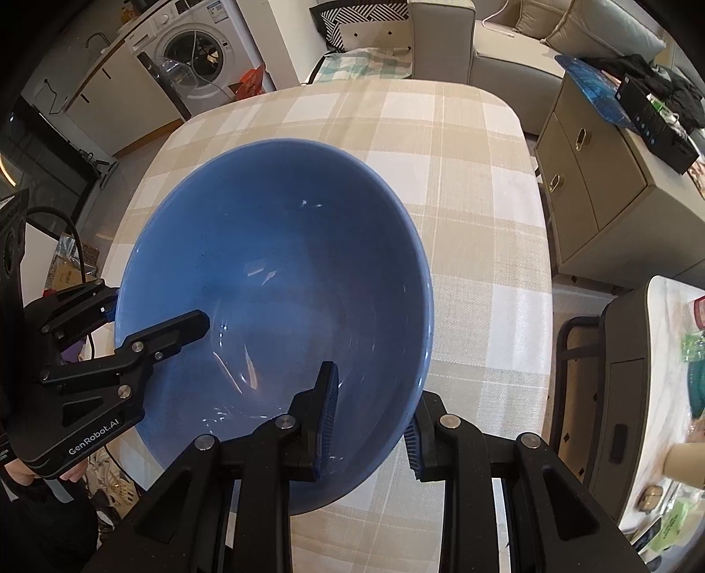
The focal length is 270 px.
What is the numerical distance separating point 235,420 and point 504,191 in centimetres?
32.5

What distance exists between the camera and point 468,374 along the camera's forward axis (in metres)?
0.214

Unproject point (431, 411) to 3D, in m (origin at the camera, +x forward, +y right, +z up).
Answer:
(0.084, 0.022, -0.036)

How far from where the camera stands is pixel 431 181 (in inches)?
10.53

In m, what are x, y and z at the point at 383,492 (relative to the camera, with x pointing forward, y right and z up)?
(0.197, 0.016, -0.166)

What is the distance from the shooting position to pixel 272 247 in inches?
6.36

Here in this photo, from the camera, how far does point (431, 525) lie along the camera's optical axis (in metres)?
0.181

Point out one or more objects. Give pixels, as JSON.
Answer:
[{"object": "washing machine", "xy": [189, 44]}, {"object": "grey cabinet", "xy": [608, 185]}]

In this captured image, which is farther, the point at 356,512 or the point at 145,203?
the point at 145,203

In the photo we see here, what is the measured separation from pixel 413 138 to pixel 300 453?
0.342m

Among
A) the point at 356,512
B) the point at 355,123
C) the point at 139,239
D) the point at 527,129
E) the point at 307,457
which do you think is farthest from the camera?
the point at 527,129

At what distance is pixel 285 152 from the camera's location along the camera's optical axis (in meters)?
0.118

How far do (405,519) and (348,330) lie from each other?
19.1 centimetres

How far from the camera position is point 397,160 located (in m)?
0.281

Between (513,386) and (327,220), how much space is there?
0.202 meters

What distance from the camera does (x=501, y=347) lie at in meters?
0.216

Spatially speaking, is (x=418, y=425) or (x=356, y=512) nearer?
(x=418, y=425)

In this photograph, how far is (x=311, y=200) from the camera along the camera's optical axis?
0.139 metres
